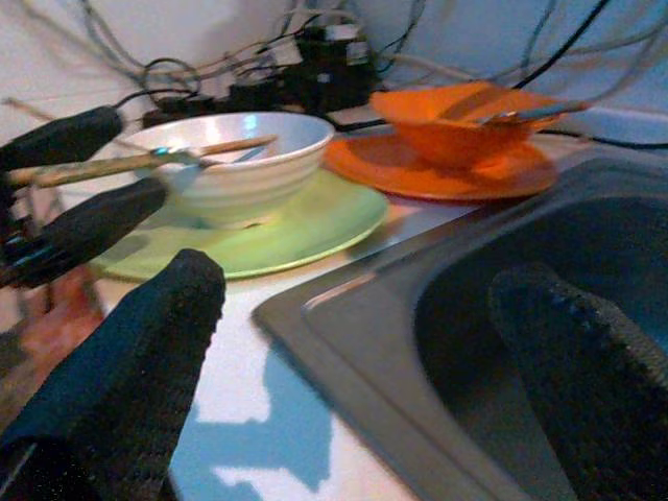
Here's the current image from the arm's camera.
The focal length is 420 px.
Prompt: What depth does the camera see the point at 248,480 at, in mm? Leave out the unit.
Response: 152

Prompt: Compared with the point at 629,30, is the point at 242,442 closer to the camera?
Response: yes

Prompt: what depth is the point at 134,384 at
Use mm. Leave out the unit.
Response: 61

